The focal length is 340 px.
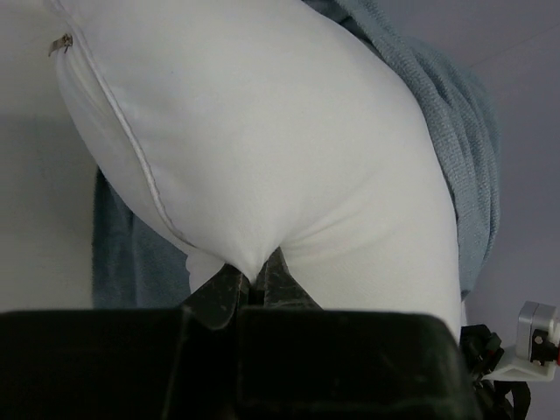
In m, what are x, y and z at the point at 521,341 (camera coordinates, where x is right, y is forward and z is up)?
(0.209, 0.288, -0.116)

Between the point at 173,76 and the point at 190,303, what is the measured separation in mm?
87

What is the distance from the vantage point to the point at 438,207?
20.3cm

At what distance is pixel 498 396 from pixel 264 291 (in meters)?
0.360

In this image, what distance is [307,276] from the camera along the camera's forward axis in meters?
0.151

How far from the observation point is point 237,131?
132 mm

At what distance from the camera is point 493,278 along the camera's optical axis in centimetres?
68.4

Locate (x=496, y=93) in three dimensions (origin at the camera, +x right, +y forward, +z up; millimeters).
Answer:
(447, 691, 231)

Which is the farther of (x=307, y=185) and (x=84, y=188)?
(x=84, y=188)

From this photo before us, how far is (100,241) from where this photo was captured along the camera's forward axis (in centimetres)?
34.5

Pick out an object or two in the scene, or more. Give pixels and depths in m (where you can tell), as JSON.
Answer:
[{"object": "white pillow", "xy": [262, 131], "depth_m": 0.137}, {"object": "pillowcase", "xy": [459, 140]}]

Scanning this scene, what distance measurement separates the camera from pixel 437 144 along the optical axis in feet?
0.718

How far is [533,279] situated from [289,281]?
2.369 feet

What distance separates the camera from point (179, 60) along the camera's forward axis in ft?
0.425

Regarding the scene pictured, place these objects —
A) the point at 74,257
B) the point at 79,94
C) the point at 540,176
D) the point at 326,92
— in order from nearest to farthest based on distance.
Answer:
the point at 79,94, the point at 326,92, the point at 74,257, the point at 540,176

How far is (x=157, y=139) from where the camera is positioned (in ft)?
0.414

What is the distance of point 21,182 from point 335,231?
1.062 ft

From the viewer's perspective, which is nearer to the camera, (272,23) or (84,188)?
(272,23)
